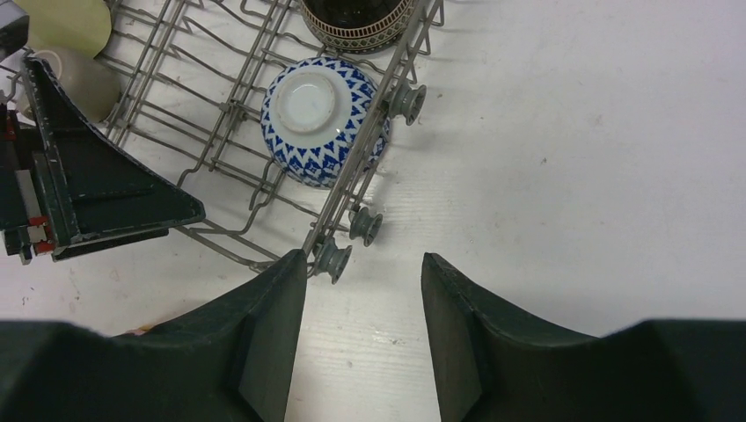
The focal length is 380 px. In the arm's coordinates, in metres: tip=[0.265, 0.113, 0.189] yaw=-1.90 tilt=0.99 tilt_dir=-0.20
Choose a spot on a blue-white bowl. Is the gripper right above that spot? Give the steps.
Blue-white bowl: pixel (321, 119)
Spot straight below the gripper: (409, 252)
Gap right in the image ~ -0.061 m
Gap up in the image ~ 0.103 m
Image right, in the arm's axes = (cos(yaw), sin(yaw)) = (cos(-1.90), sin(-1.90)) = (-0.323, -0.946)
Image up, in the arm's axes = (-sin(yaw), cos(yaw)) = (0.946, -0.323)
Move = gap right * image right + gap up * image up = -0.061 * (-0.323, -0.946) + 0.103 * (0.946, -0.323) = (0.117, 0.024) m
Target = tip + move = (0.265, 0.113) + (0.117, 0.024) = (0.382, 0.137) m
Distance to move = sqrt(0.117**2 + 0.024**2) = 0.119 m
Lined up (within 0.02 m)? 0.119 >= 0.02, so no
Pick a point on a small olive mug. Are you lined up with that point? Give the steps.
Small olive mug: pixel (80, 79)
Spot straight below the gripper: (409, 252)
Gap right in the image ~ -0.317 m
Gap up in the image ~ 0.170 m
Image right, in the arm's axes = (cos(yaw), sin(yaw)) = (cos(-1.90), sin(-1.90)) = (-0.323, -0.946)
Image up, in the arm's axes = (-sin(yaw), cos(yaw)) = (0.946, -0.323)
Move = gap right * image right + gap up * image up = -0.317 * (-0.323, -0.946) + 0.170 * (0.946, -0.323) = (0.263, 0.245) m
Target = tip + move = (0.265, 0.113) + (0.263, 0.245) = (0.528, 0.358) m
Distance to move = sqrt(0.263**2 + 0.245**2) = 0.359 m
Lined up (within 0.02 m)? 0.359 >= 0.02, so no
